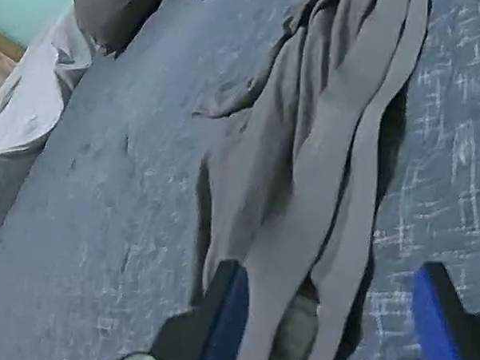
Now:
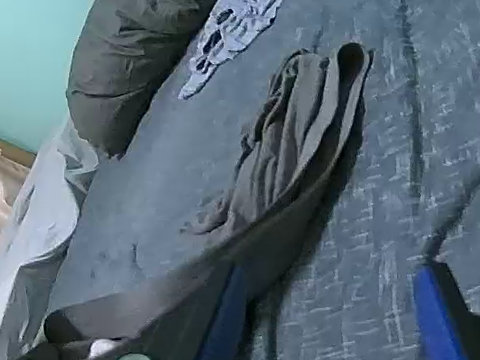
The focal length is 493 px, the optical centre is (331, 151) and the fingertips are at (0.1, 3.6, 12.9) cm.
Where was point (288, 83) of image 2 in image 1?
out of view
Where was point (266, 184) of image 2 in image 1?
[314, 63]
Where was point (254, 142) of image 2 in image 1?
[298, 26]
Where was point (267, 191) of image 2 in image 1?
[315, 69]
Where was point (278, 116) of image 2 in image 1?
[330, 3]
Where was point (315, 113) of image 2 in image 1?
[373, 4]
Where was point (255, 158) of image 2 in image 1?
[300, 39]
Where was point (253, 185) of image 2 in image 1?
[297, 64]
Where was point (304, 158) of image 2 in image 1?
[360, 42]
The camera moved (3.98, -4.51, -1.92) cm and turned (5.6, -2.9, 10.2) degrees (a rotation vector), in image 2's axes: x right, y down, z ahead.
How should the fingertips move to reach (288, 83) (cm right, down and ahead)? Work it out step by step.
Match in image 1: out of view, so can't triangulate
Depth by eye ≈ 37.7 cm
Right of the camera = (x - centre x) * depth / focal length = (288 - 331) * 37.7 / 493 = -3.3 cm
Down from the camera = (y - centre y) * depth / focal length = (83 - 151) * 37.7 / 493 = -5.2 cm
Offset = (right, down, depth) - fingertips = (-3.3, -5.2, 37.7) - (0.1, 3.6, 12.9) = (-3.4, -8.8, 24.8) cm
Is that point where the fingertips would close? no
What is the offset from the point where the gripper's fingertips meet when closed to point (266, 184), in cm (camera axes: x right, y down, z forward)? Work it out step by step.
Match in image 1: (314, 63)
Lens distortion: small
Without the rotation = (314, 63) rotated by (-5.6, 2.9, -10.2) degrees = (328, 114)
Parallax in y = 114 - 184 = -70 px
Pixels from centre = 114 - 151 = -37 px
Depth = (focal length * move down - pixels from centre * move ahead) / parallax = (493 * (-4.51) - (-37) * (-1.92)) / (-70) = (-2223.43 - 71.04) / (-70) = -2294.47 / (-70) = 32.8 cm
Right of the camera = (x - centre x) * depth / focal length = (266 - 331) * 32.8 / 493 = -4.3 cm
Down from the camera = (y - centre y) * depth / focal length = (184 - 151) * 32.8 / 493 = 2.2 cm
Offset = (right, down, depth) - fingertips = (-4.3, 2.2, 32.8) - (0.1, 3.6, 12.9) = (-4.4, -1.4, 19.9) cm
Is that point where the fingertips would close? no
